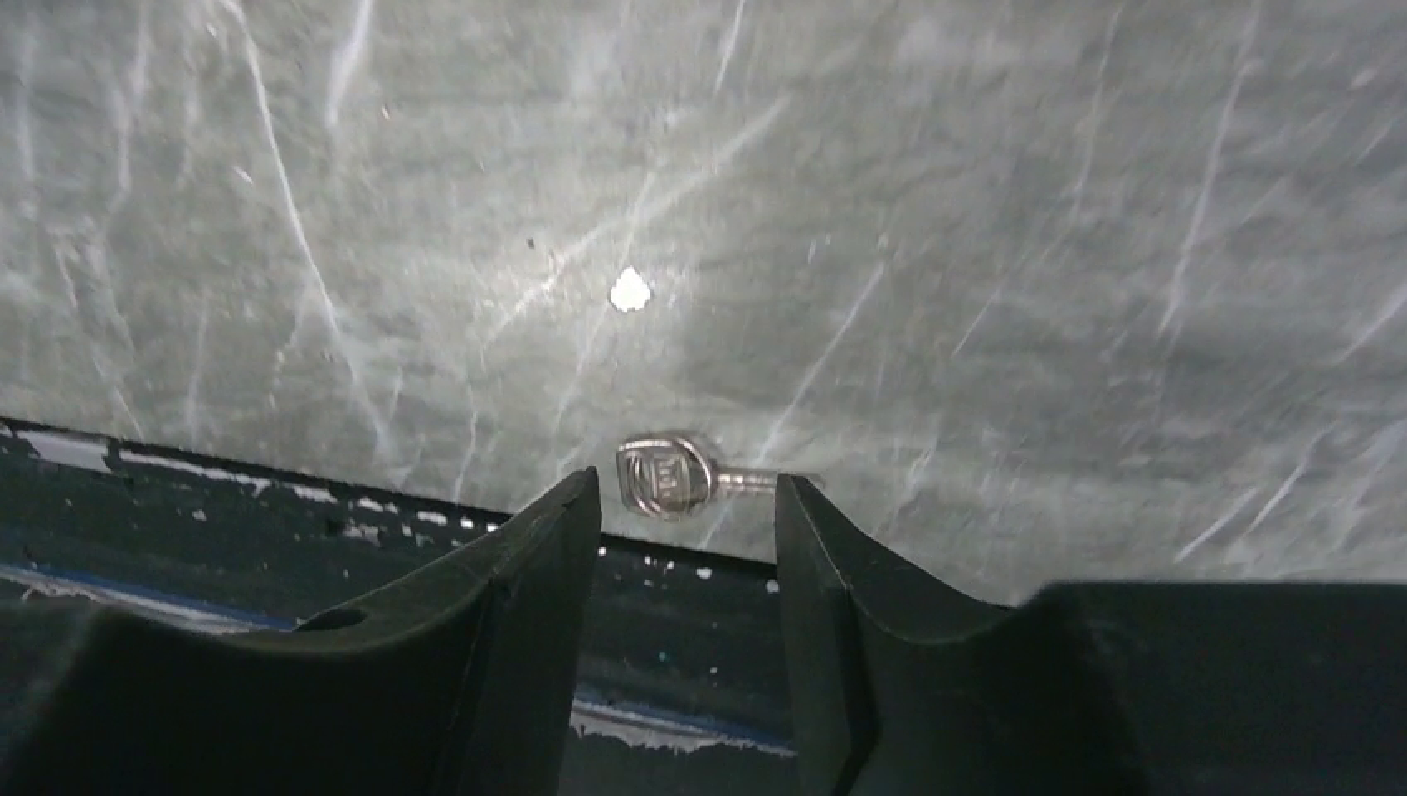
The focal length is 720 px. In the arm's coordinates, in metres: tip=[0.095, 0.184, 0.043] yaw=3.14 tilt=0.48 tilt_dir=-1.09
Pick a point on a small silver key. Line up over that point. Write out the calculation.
Small silver key: pixel (671, 476)
Spot straight below the gripper: (727, 411)
Gap right in the image ≈ -0.015 m
Gap up in the image ≈ -0.020 m
Image right, in the arm's axes = (cos(yaw), sin(yaw)) = (cos(3.14), sin(3.14)) = (-1.000, 0.002)
Image up, in the arm's axes = (-sin(yaw), cos(yaw)) = (-0.002, -1.000)
Move = gap right · image right + gap up · image up = -0.015 · (-1.000, 0.002) + (-0.020) · (-0.002, -1.000) = (0.015, 0.020) m
New position = tip + move = (0.095, 0.184) + (0.015, 0.020) = (0.110, 0.204) m
Distance to move = √(0.015² + 0.020²) = 0.025 m
Lined up to begin with (within 0.02 m)? 0.025 ≥ 0.02, so no
